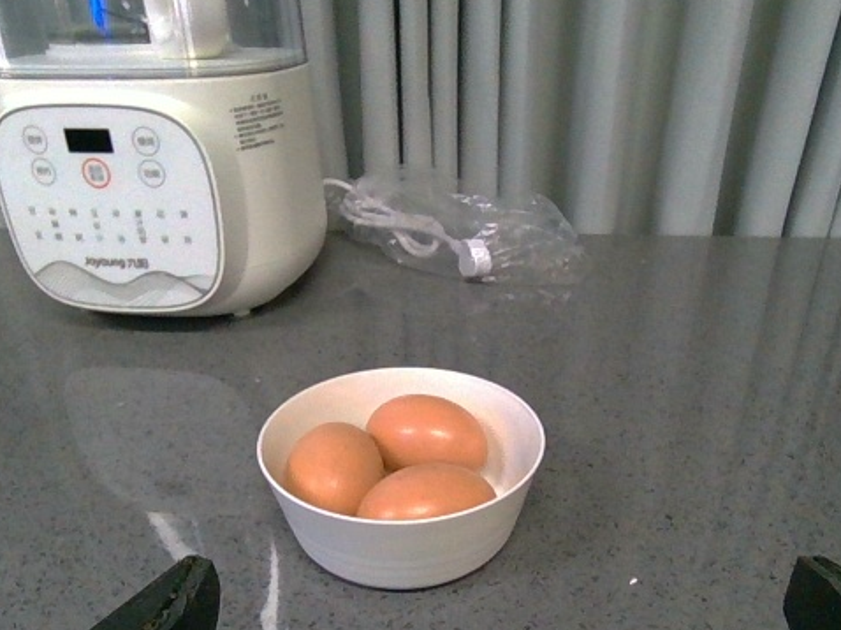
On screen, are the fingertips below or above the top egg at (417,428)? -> Below
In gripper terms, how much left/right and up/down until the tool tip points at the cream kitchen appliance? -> Left 6.9 inches and up 0.4 inches
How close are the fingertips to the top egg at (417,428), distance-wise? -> 8.3 inches
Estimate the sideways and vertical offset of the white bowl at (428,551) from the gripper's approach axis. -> Left 0.4 inches and down 3.9 inches
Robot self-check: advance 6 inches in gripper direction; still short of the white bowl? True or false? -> False
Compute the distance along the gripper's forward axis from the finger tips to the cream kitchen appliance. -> 14.6 inches
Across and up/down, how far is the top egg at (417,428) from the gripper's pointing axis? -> Left 0.6 inches and down 3.5 inches
